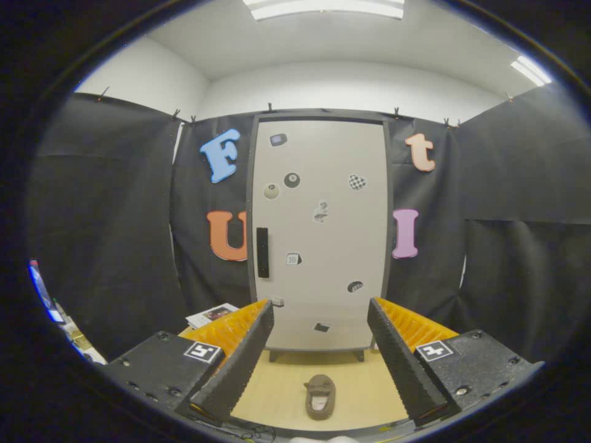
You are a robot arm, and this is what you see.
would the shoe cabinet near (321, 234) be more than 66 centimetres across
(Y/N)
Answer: N.
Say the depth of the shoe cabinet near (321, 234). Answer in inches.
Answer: Around 20.5 inches.
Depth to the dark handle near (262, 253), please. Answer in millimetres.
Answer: 519 millimetres, roughly.
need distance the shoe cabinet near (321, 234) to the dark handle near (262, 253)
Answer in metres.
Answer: Estimated: 0.167 metres.
